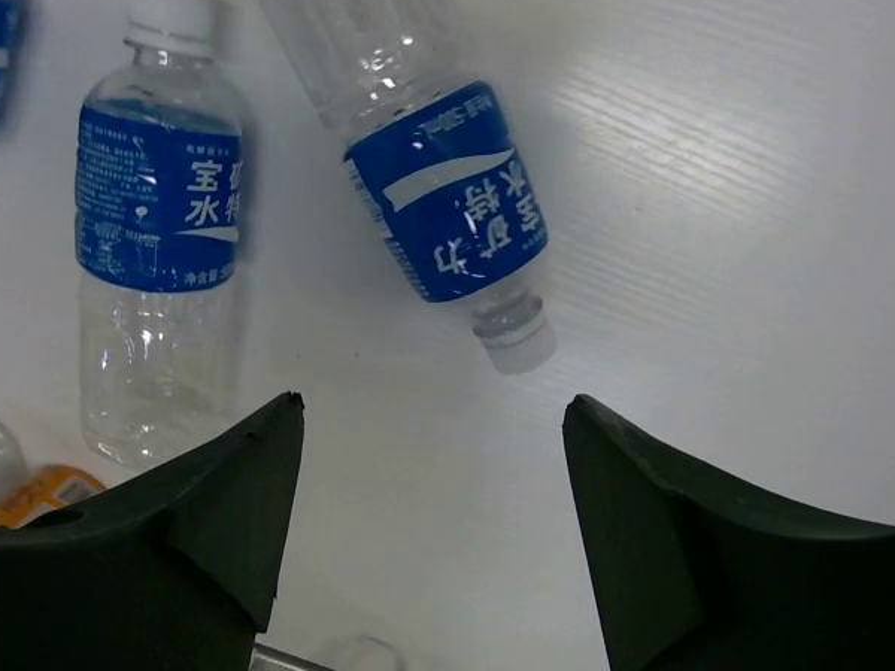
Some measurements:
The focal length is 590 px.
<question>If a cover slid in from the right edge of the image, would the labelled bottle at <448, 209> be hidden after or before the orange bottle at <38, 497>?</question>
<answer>before</answer>
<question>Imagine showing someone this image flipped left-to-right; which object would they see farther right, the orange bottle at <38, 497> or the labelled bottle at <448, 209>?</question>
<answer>the orange bottle</answer>
